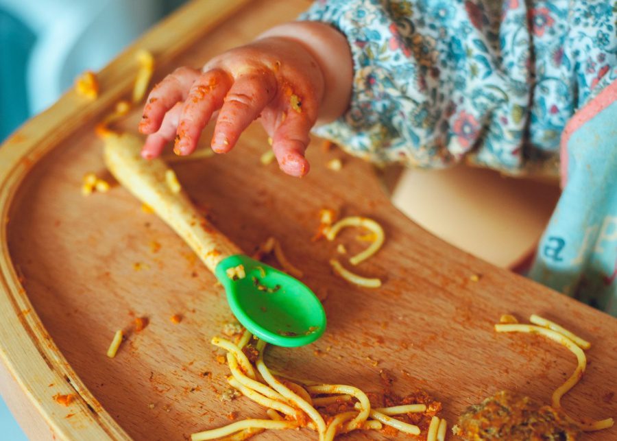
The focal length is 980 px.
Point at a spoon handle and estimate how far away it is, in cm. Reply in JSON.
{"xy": [166, 198], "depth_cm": 44.7}
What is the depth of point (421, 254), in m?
0.439
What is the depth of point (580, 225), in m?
0.452
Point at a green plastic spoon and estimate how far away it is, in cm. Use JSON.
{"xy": [258, 282], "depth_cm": 41.3}
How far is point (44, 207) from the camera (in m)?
0.451
